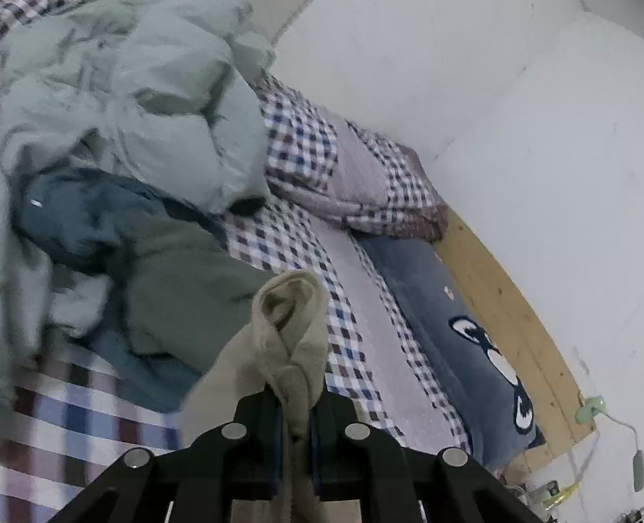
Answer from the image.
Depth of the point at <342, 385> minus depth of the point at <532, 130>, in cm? about -71.4 cm
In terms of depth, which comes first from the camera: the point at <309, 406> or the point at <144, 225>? the point at <309, 406>
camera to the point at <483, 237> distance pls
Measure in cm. about 131.2 cm
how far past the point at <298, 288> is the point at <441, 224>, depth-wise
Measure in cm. about 117.5 cm
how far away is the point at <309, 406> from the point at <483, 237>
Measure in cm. about 143.6 cm
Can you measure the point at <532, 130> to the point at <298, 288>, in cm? about 171.7 cm
